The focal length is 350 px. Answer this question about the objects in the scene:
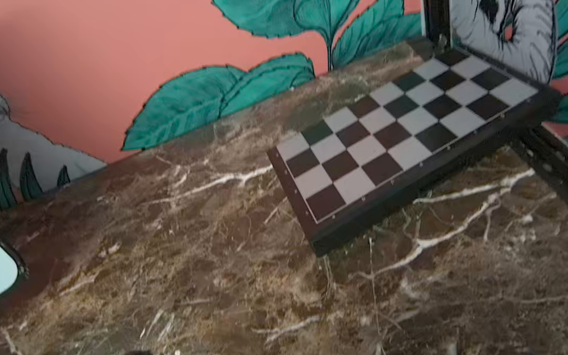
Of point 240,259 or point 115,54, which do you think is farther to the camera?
point 115,54

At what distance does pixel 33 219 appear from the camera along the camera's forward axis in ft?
1.85

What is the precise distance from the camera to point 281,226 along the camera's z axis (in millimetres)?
383

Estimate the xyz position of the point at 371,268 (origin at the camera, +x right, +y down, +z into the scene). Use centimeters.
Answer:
(8.0, 7.6, 31.3)

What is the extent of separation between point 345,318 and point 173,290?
0.607 ft

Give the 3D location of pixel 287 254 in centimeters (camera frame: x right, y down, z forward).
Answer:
(0.6, 7.1, 35.8)

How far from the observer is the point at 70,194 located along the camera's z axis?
0.57m

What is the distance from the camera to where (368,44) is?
22.55 inches

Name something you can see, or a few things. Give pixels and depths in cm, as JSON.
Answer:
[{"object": "checkered board", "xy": [406, 131], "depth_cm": 36.2}]

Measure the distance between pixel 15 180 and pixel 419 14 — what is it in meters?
0.70

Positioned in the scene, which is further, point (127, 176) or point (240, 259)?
point (127, 176)

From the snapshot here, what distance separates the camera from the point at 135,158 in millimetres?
579

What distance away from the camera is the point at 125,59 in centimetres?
53.7

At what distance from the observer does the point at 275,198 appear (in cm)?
41.3

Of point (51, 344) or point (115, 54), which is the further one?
point (115, 54)

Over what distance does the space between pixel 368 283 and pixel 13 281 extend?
0.35 metres

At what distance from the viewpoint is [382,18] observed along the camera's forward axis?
0.55 meters

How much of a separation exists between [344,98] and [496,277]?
298 mm
